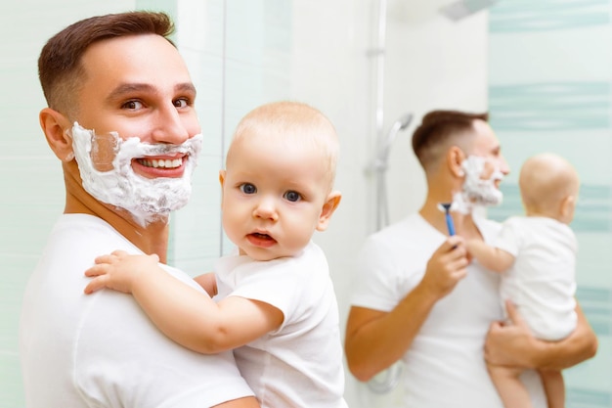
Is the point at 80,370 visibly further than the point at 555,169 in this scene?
No

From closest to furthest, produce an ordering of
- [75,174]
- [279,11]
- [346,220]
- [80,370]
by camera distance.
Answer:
1. [80,370]
2. [75,174]
3. [279,11]
4. [346,220]

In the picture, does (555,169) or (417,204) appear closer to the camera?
(555,169)

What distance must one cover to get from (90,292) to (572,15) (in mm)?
1977

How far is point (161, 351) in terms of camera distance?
0.80 m

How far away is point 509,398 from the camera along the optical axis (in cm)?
178

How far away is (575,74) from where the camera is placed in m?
2.27

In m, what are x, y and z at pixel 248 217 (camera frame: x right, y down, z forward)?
(-0.08, 0.02, 0.93)

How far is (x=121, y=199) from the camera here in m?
0.91

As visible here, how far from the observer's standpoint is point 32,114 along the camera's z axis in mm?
1259

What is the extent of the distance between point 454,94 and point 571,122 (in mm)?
418

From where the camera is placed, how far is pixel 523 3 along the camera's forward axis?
237 centimetres

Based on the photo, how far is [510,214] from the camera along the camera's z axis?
2369 millimetres

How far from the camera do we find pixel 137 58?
2.92 feet

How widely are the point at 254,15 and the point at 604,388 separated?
1578 millimetres

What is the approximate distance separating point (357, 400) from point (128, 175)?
158cm

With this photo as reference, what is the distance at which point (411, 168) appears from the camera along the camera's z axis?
257 centimetres

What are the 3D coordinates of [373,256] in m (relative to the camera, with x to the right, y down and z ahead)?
(0.18, 0.14, 1.87)

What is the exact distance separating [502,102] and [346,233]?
2.31 feet

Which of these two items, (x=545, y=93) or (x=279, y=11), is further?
(x=545, y=93)

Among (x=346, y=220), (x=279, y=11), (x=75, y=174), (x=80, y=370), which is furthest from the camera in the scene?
(x=346, y=220)

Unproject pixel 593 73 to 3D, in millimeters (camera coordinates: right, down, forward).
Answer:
(914, -413, 2248)

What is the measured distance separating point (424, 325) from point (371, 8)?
1.11 meters
